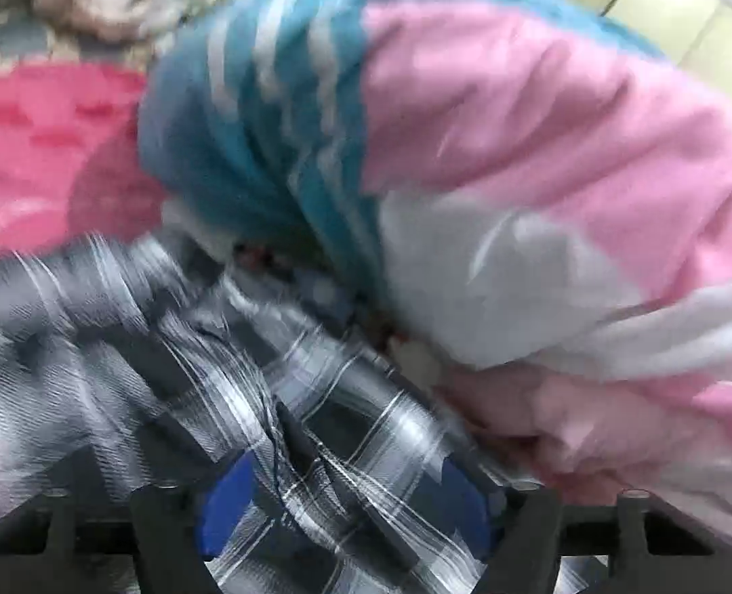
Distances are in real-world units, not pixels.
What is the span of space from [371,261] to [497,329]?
0.08m

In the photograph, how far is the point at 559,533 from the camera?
80mm

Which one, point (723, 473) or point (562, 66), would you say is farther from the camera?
point (723, 473)

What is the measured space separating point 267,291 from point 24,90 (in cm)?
29.4

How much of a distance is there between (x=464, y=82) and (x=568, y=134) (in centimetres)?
6.0

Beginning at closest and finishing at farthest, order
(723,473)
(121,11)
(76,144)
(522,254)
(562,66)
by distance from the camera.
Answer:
(562,66)
(522,254)
(723,473)
(76,144)
(121,11)

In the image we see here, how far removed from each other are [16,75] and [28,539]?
0.43 metres

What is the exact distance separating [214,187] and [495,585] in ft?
0.90

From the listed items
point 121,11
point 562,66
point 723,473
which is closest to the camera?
point 562,66

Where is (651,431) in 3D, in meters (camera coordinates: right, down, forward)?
(0.178, 0.080, 0.272)

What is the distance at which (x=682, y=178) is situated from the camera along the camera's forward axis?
0.702 ft

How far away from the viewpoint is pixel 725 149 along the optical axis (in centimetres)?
21.1

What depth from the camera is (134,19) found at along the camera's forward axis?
1.390ft

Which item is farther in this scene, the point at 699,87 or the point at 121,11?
the point at 121,11

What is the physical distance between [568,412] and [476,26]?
0.21 metres

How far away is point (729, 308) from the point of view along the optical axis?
0.22 metres

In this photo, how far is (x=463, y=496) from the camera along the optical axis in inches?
4.45

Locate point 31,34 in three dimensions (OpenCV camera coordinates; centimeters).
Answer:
(-31.7, -26.5, 36.6)

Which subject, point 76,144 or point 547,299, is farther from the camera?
point 76,144

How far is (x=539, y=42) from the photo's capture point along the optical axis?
0.20 m

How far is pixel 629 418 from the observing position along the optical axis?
0.27m

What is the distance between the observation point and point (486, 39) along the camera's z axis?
0.20m

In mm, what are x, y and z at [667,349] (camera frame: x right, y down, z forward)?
(160, 24, 235)
